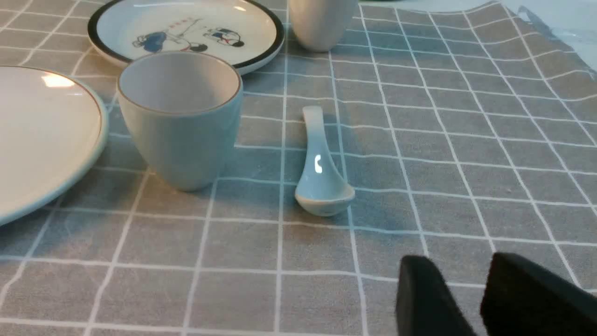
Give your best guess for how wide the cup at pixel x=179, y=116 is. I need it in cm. 6.7 cm.
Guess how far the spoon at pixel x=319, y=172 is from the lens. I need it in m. 0.316 m.
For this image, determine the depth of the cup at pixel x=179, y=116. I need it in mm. 237 mm.
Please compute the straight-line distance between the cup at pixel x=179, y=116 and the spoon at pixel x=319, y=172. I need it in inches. 4.6 in.
